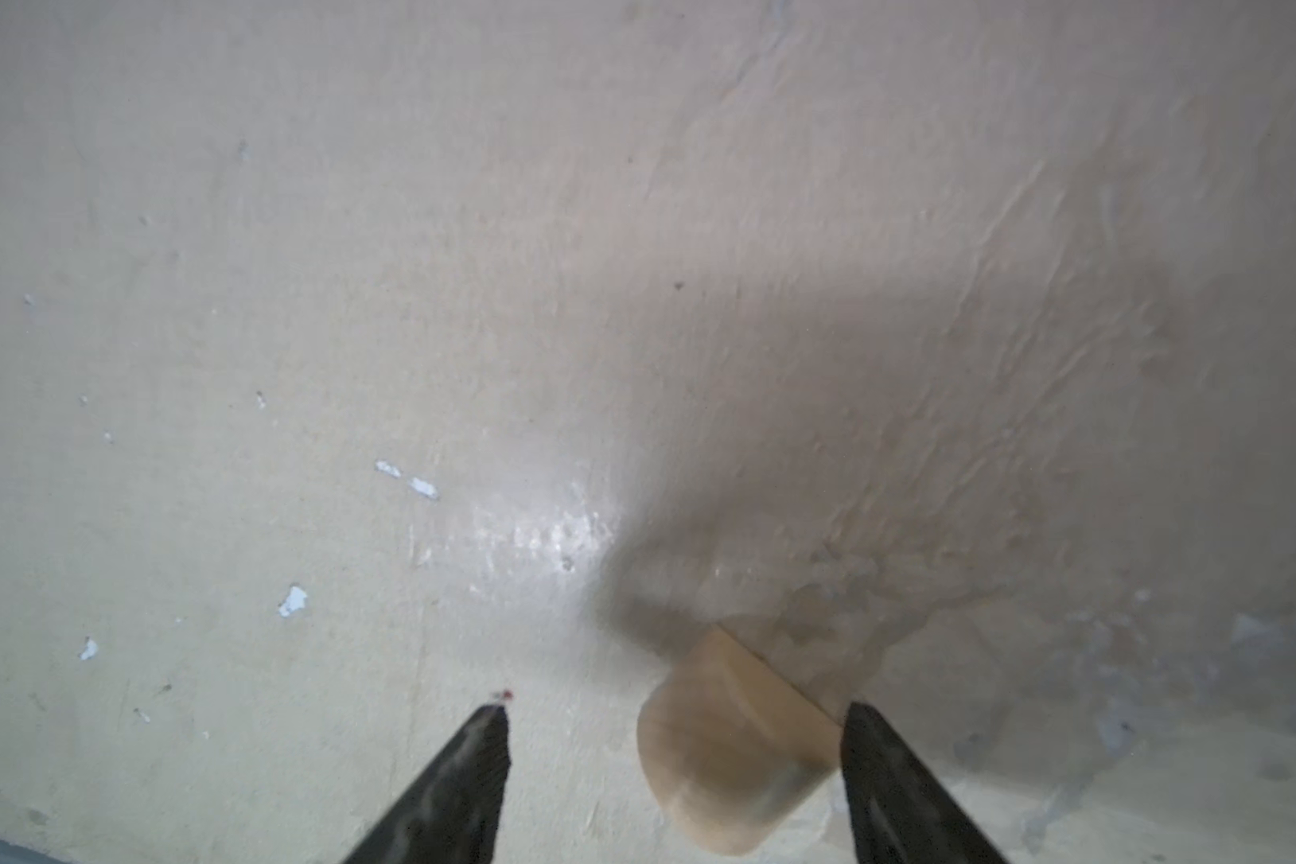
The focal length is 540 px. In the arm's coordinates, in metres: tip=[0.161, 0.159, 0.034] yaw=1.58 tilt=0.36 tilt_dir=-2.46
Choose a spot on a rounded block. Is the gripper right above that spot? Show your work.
Rounded block: at (727, 754)
Spot straight below the gripper: (684, 699)
Gap right in the image ≈ 0.009 m
Gap up in the image ≈ -0.005 m
Image right, in the arm's axes = (cos(yaw), sin(yaw)) = (cos(1.58), sin(1.58)) = (-0.009, 1.000)
Image up, in the arm's axes = (-sin(yaw), cos(yaw)) = (-1.000, -0.009)
Move = gap right * image right + gap up * image up = 0.009 * (-0.009, 1.000) + (-0.005) * (-1.000, -0.009) = (0.005, 0.009) m
Goal = tip + move = (0.161, 0.159) + (0.005, 0.009) = (0.166, 0.168) m
Distance to move = sqrt(0.005^2 + 0.009^2) = 0.010 m
Lined up (within 0.02 m)? 0.010 < 0.02, so yes
